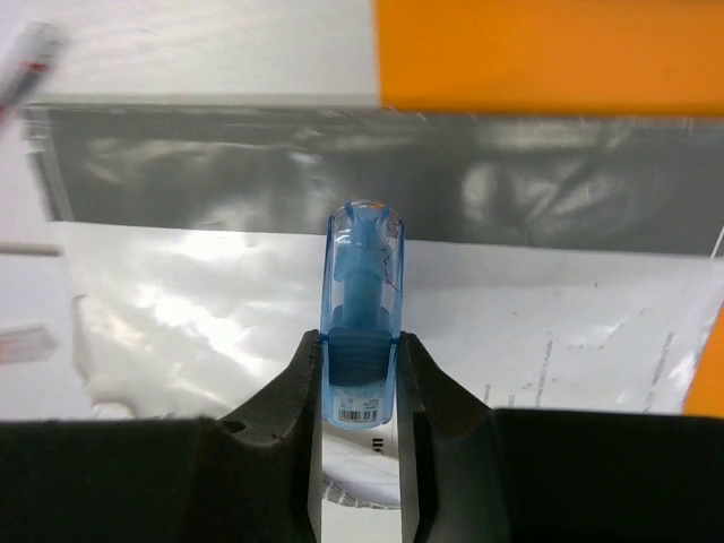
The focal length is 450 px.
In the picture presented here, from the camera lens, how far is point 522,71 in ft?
0.45

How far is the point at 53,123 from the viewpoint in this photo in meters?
0.16

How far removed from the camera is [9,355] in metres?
0.24

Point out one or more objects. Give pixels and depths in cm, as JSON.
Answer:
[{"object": "small translucent blue plastic dispenser", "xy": [364, 266], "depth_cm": 13.0}]

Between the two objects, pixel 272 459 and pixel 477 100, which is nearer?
pixel 272 459

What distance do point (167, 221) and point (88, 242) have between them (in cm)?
3.8

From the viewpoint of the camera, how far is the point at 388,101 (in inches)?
5.78

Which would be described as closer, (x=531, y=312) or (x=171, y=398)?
(x=531, y=312)

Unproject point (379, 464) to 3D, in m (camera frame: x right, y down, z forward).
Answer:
(0.005, 0.086, 0.200)

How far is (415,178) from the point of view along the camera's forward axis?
0.499ft

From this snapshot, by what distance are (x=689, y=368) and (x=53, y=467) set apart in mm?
200

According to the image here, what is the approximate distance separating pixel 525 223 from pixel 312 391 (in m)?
0.10

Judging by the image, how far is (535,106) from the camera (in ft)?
0.46

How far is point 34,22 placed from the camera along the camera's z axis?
0.15 m

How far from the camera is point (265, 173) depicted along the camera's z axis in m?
0.16

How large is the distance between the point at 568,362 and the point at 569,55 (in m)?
0.11

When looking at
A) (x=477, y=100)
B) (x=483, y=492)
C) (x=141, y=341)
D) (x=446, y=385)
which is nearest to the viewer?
(x=483, y=492)

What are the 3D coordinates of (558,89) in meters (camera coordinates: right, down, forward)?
(0.059, -0.057, 0.137)
